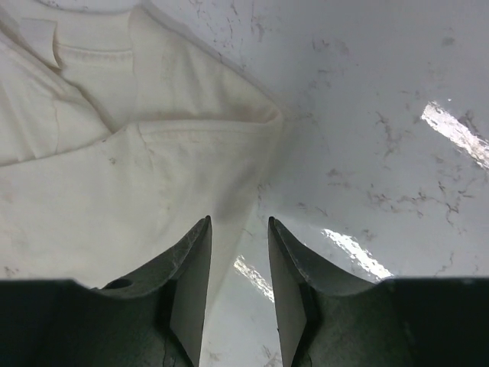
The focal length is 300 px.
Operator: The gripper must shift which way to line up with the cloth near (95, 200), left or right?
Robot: left
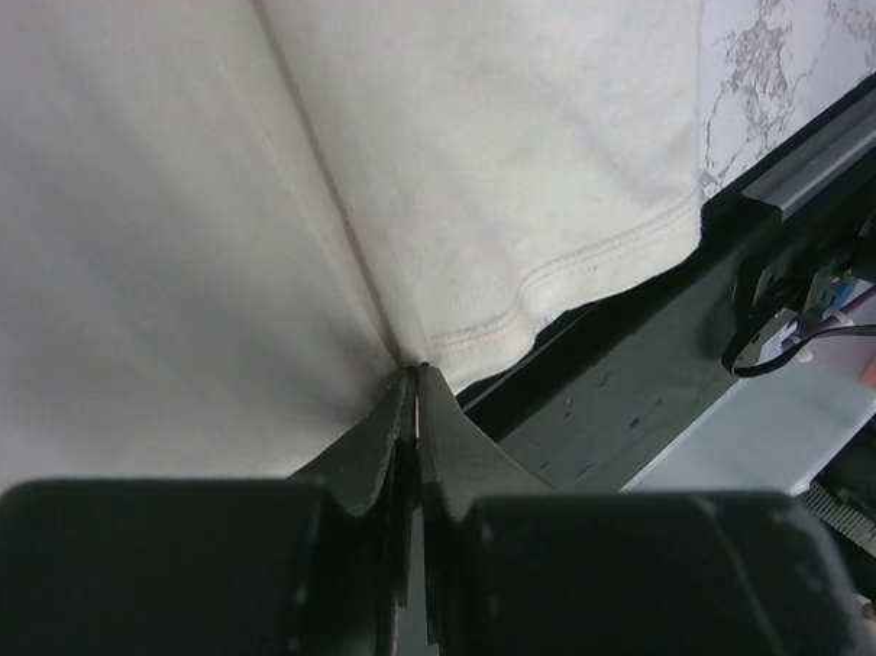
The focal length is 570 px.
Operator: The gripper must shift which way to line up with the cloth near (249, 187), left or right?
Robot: left
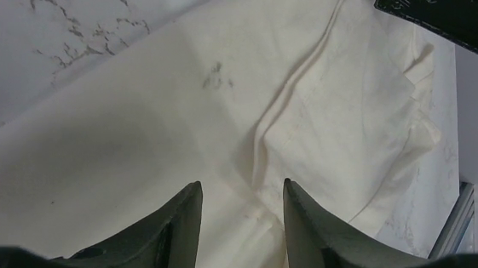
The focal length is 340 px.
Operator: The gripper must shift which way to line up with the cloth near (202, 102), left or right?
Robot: left
